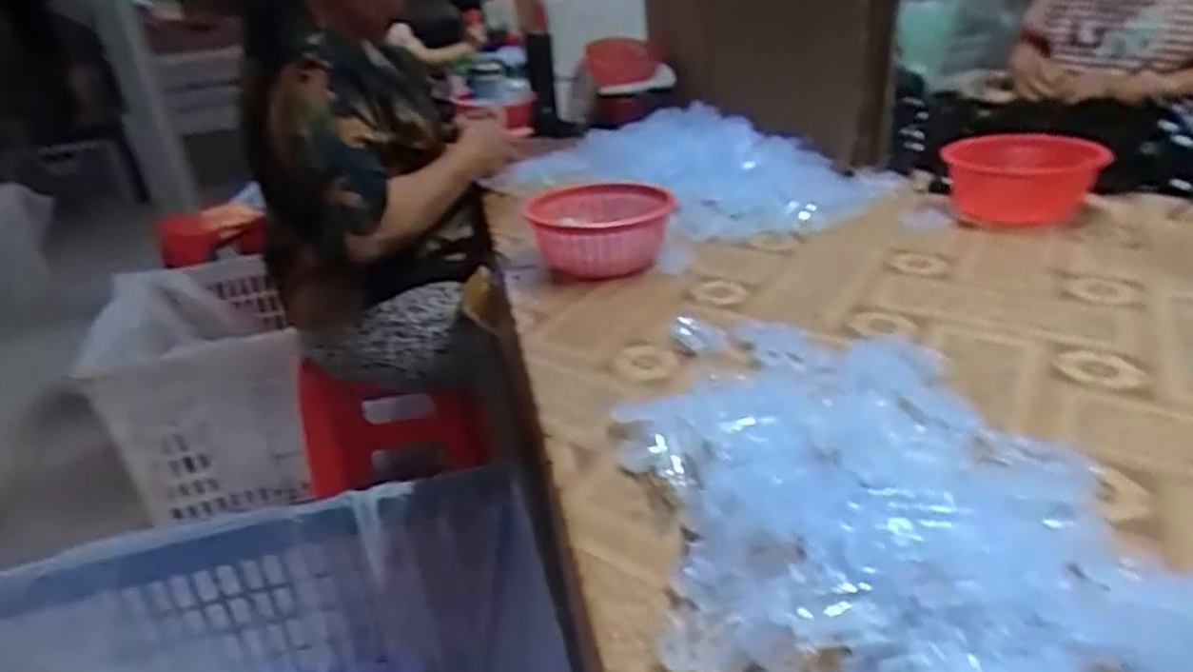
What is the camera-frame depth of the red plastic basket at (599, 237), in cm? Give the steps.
Opposite edges: (523, 209), (675, 209)
Real size across the view ≈ 19.2 cm
Size in the image = 675 - 523 = 152 px
Focal length ≈ 740 px
Depth = focal length * real size / size in the image = 740 * 19.2 / 152 = 93.5 cm
